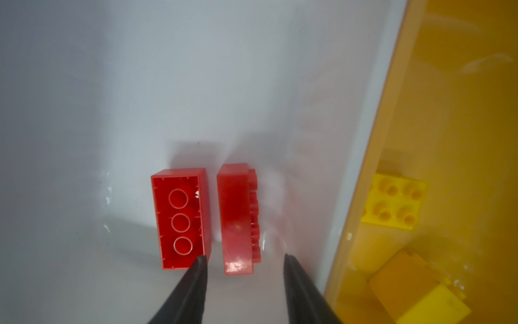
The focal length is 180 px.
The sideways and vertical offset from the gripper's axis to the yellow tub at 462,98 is 0.15 metres right and 0.07 metres up.
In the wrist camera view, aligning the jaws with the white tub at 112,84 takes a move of 0.09 metres left and 0.08 metres up.
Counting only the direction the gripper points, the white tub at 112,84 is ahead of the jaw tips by 0.08 metres.
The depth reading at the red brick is 0.11 metres.
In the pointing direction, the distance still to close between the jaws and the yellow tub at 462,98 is 0.07 metres.
